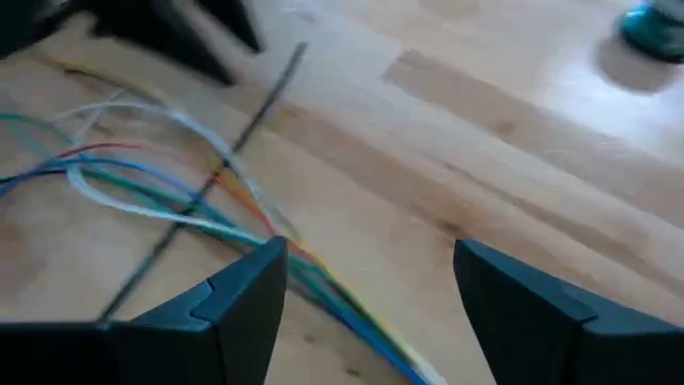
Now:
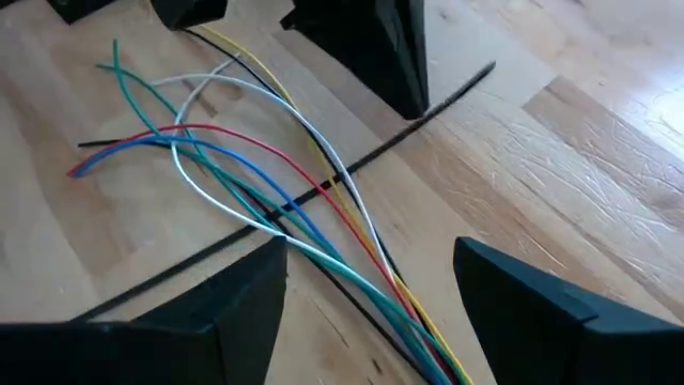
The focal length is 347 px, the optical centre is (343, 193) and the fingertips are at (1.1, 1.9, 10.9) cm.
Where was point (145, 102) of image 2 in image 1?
[40, 138]
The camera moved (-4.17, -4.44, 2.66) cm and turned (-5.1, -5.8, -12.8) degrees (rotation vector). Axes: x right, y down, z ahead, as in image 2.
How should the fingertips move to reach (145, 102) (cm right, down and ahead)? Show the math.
Same point in image 1: (40, 138)
Lens distortion: small
With the camera's turn undone = (40, 138) rotated by (5.1, 5.8, 12.8) degrees = (112, 52)
Parallax in y = 52 - 102 = -50 px
Pixels from centre = 52 - 193 = -141 px
Depth = (focal length * move down - pixels from centre * move ahead) / parallax = (347 * (-4.44) - (-141) * 2.66) / (-50) = (-1540.68 - (-375.06)) / (-50) = -1165.62 / (-50) = 23.3 cm
Right of the camera = (x - centre x) * depth / focal length = (145 - 343) * 23.3 / 347 = -13.3 cm
Down from the camera = (y - centre y) * depth / focal length = (102 - 193) * 23.3 / 347 = -6.1 cm
From the fingertips = (right, down, depth) - fingertips = (-13.3, -6.1, 23.3) - (1.1, 1.9, 10.9) = (-14.4, -8.0, 12.4) cm
Between the fingers? no
